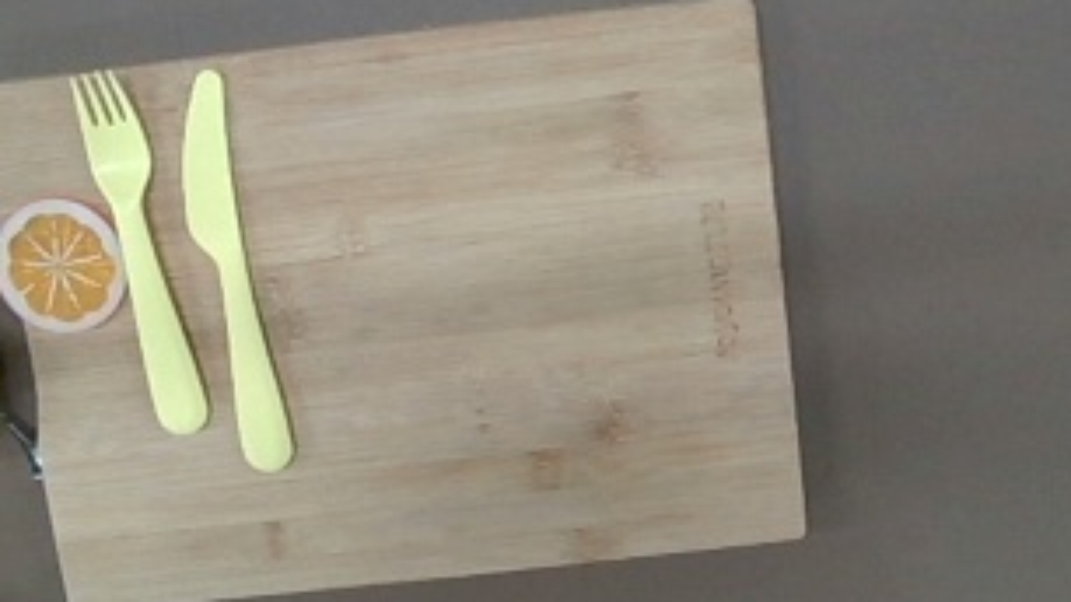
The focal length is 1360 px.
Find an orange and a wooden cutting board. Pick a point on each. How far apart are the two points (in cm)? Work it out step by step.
Orange: pixel (54, 257), depth ≈ 57.3 cm
Wooden cutting board: pixel (512, 239), depth ≈ 57.7 cm
Gap in the image plane ≈ 19.4 cm
Depth gap = 57.7 - 57.3 = 0.4 cm
Straight-line distance = sqrt(gap in the image plane^2 + depth gap^2) = sqrt(19.4^2 + 0.4^2) = 19.4 cm
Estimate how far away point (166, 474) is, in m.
0.59
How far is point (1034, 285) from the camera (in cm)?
58.8
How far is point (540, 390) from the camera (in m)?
0.59
